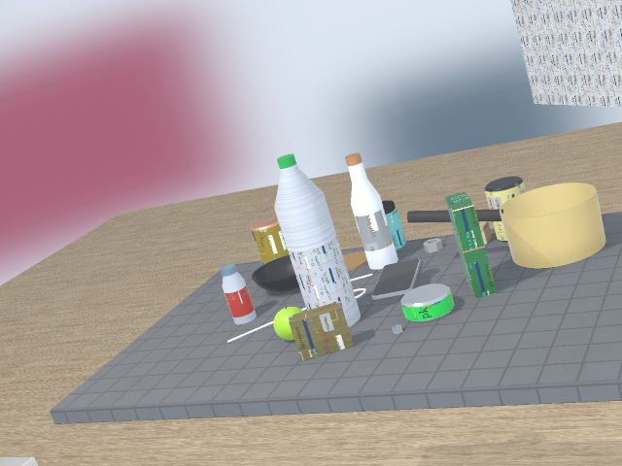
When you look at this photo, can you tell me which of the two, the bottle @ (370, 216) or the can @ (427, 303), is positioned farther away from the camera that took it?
The bottle.
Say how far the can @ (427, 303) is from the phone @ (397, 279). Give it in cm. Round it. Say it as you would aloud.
Twenty-two centimetres.
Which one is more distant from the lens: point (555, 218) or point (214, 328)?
Point (214, 328).
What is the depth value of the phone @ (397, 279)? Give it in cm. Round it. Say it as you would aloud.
One hundred seventy-four centimetres.
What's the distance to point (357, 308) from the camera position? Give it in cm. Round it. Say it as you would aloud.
One hundred sixty-three centimetres.
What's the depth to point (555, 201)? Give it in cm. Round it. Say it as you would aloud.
One hundred seventy-two centimetres.
